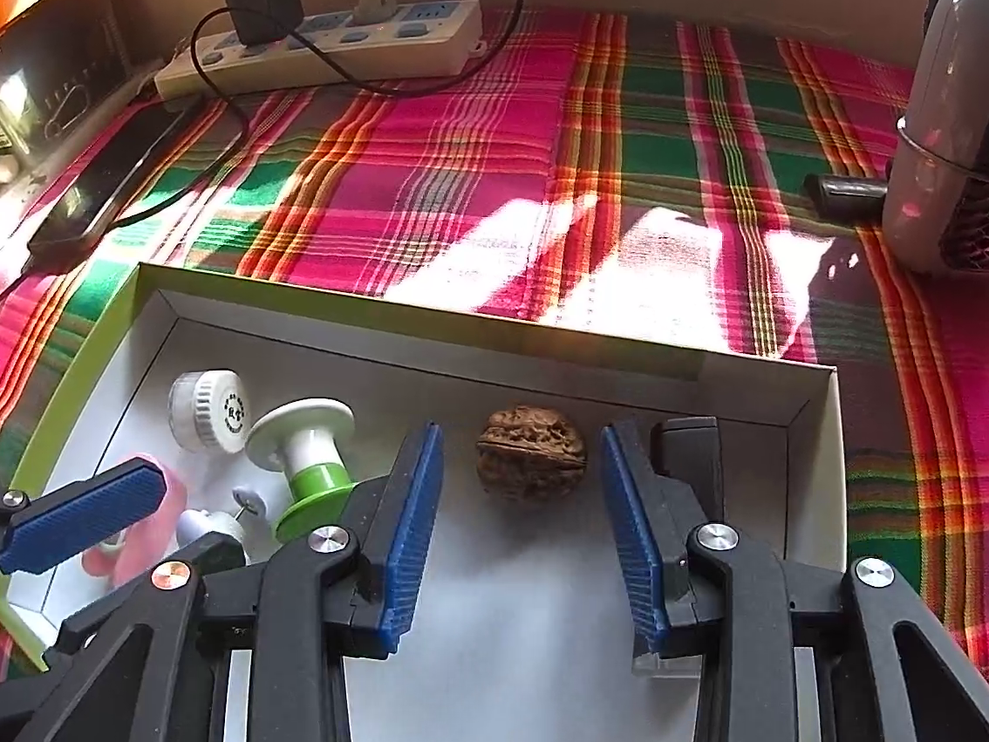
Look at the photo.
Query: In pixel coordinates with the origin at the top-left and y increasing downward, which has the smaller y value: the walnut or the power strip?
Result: the power strip
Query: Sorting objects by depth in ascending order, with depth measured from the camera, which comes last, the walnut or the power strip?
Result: the power strip
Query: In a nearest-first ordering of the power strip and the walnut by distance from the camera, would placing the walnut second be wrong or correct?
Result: wrong
